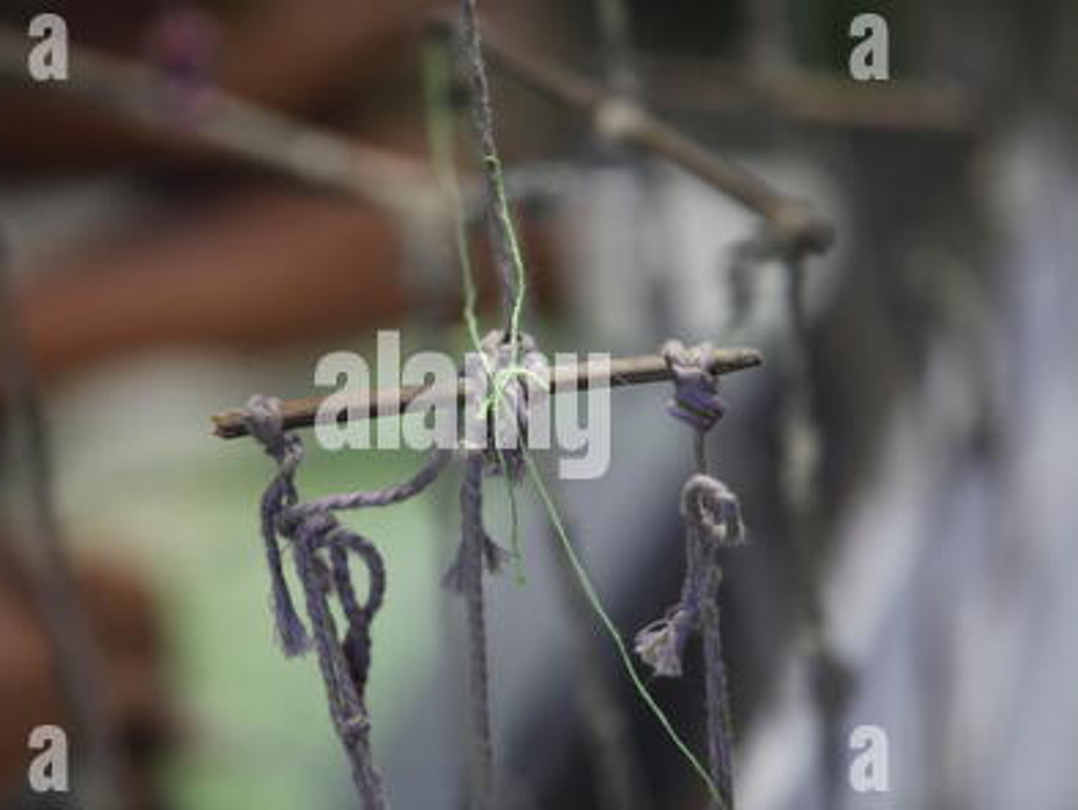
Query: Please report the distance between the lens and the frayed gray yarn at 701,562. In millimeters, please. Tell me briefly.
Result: Roughly 478 millimeters.
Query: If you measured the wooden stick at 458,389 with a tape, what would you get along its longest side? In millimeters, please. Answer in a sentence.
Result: It's 119 millimeters long.
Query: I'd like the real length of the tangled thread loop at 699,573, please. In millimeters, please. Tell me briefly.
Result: close to 44 millimeters
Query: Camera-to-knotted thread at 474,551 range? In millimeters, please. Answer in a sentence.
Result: The depth is 483 millimeters.
